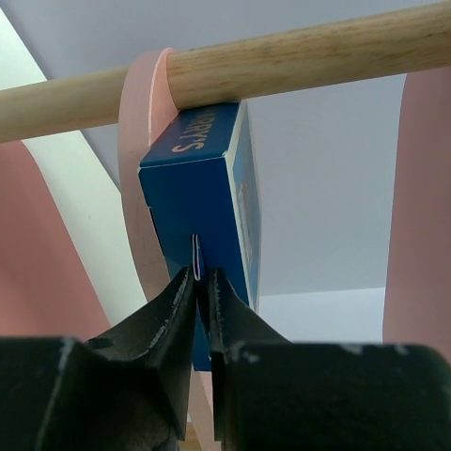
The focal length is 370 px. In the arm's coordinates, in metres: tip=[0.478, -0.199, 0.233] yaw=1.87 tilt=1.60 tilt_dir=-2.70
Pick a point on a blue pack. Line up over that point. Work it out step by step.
Blue pack: at (200, 202)
Where the gripper would land: left of the picture
Gap right in the picture ~ -0.024 m (measured parallel to the ground, though from here the point appears right of the landing spot)
Gap up in the picture ~ 0.015 m
Picture right, in the arm's axes = (cos(yaw), sin(yaw)) = (cos(1.87), sin(1.87)) = (-0.295, 0.956)
Picture up, in the arm's axes = (-sin(yaw), cos(yaw)) = (-0.956, -0.295)
Move = gap right * picture right + gap up * picture up = -0.024 * (-0.295, 0.956) + 0.015 * (-0.956, -0.295) = (-0.007, -0.027) m
Goal = tip + move = (0.478, -0.199) + (-0.007, -0.027) = (0.471, -0.226) m
Length of the move = sqrt((-0.007)**2 + (-0.027)**2) = 0.028 m
Already lined up (within 0.02 m)? 0.028 >= 0.02, so no
